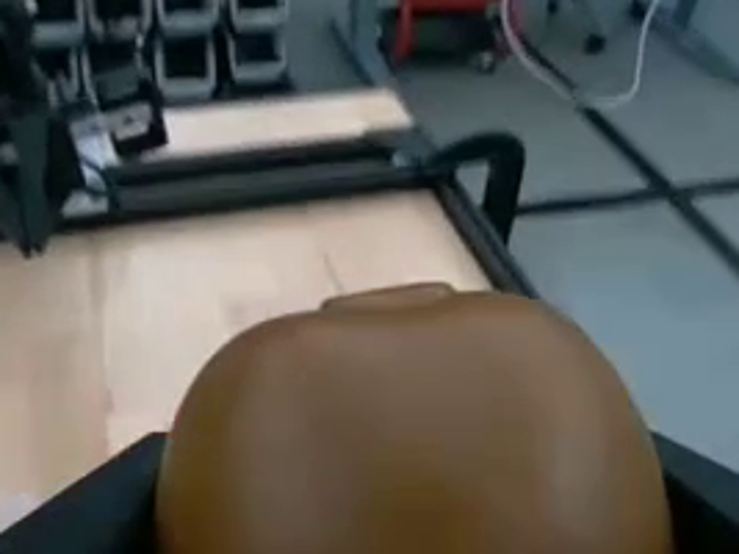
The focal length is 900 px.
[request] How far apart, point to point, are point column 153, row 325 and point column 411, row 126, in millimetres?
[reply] Roughly 320 mm
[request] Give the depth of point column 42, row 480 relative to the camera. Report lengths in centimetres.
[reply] Roughly 51.1 cm
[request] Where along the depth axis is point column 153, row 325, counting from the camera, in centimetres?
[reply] Roughly 61.5 cm
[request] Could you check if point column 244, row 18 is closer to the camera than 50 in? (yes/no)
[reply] No
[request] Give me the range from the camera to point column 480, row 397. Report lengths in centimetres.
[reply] Roughly 7.7 cm
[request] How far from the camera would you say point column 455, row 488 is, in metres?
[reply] Roughly 0.073 m
